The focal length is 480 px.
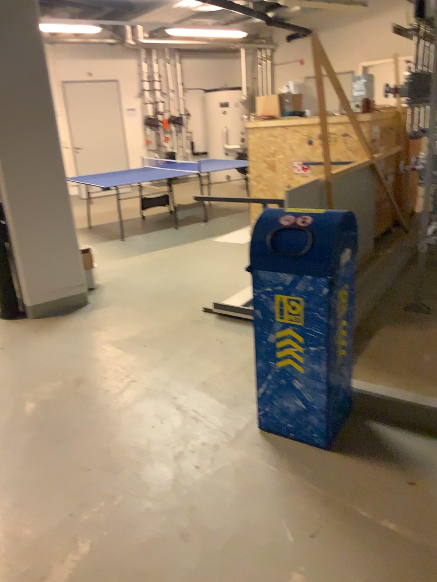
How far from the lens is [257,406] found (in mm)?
2400

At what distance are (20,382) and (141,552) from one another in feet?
5.26

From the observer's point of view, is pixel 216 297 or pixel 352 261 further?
pixel 216 297

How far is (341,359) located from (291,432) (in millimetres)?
449

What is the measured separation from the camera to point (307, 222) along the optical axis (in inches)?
78.7

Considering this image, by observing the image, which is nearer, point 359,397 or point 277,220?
point 277,220

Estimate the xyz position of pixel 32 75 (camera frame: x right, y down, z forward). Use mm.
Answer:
(-1359, -1536, 3551)

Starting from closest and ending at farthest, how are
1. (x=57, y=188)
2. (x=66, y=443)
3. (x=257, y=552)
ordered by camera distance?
(x=257, y=552)
(x=66, y=443)
(x=57, y=188)

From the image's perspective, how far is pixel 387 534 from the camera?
1.79 m

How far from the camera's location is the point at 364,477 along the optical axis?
2.07 meters

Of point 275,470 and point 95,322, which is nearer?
point 275,470

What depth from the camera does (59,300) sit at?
162 inches

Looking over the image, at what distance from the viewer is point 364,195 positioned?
4.33m

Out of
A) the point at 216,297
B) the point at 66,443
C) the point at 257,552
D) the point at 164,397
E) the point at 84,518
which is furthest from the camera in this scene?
the point at 216,297

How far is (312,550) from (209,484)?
513mm

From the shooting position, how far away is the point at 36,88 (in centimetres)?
358

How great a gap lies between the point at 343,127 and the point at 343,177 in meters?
0.95

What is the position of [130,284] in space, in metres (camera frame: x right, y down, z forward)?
(-0.86, 0.00, 4.74)

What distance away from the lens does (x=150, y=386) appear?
289 cm

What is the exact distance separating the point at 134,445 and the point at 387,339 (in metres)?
1.85

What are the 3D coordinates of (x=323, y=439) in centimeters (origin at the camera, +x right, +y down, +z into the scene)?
(49, 72, 226)

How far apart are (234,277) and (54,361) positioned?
1867 mm

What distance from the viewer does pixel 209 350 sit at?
3.29 meters
